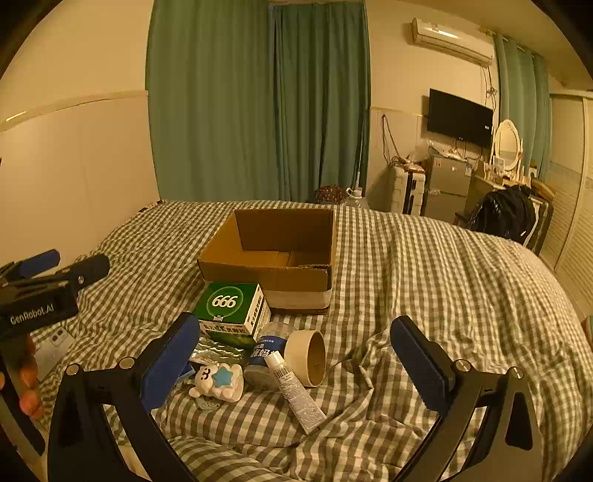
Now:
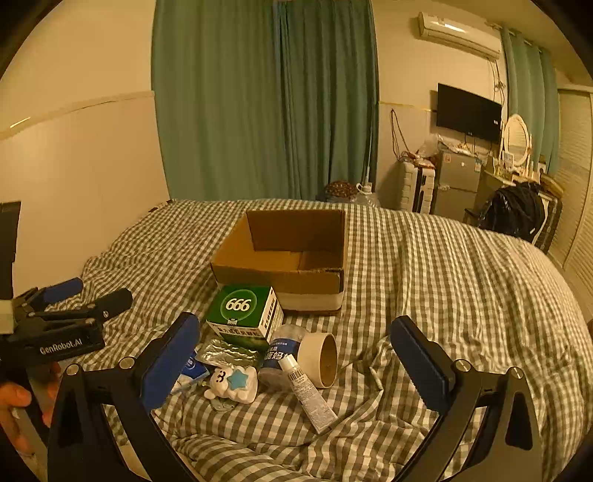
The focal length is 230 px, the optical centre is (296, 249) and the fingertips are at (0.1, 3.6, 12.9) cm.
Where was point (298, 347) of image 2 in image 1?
[285, 345]
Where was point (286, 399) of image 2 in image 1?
[273, 398]
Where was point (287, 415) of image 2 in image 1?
[274, 415]
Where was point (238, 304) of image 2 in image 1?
[224, 301]
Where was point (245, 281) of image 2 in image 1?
[232, 278]
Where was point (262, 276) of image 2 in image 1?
[249, 273]
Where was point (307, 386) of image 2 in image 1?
[295, 384]
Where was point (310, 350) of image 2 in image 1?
[297, 348]
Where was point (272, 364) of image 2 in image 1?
[258, 361]
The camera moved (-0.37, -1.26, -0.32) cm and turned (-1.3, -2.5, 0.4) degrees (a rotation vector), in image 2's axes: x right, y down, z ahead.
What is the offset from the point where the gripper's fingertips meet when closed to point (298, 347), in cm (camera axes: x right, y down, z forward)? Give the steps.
Match in image 1: (285, 345)
Lens distortion: small
Corrected for the turn = (285, 345) rotated by (1.3, 2.5, -0.4) degrees = (296, 339)
Parallax in y = 339 - 347 = -8 px, too small to triangulate
Depth by eye ≈ 28.5 cm
Right of the camera ≈ 0.4 cm
Down from the camera ≈ 13.2 cm
Offset = (right, down, depth) - fingertips = (0.4, 13.2, 28.5) - (0.1, 3.6, 12.9) = (0.3, 9.6, 15.6) cm
Is that point where the fingertips would close? no
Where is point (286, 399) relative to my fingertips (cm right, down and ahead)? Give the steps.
Match in image 1: (273, 398)
Lens distortion: too large to triangulate
Depth by eye ≈ 25.1 cm
Right of the camera ≈ -1.3 cm
Down from the camera ≈ 19.5 cm
Offset = (right, down, depth) - fingertips = (-1.3, 19.5, 25.1) - (0.1, 3.6, 12.9) = (-1.4, 15.9, 12.2) cm
Is that point where the fingertips would close? no
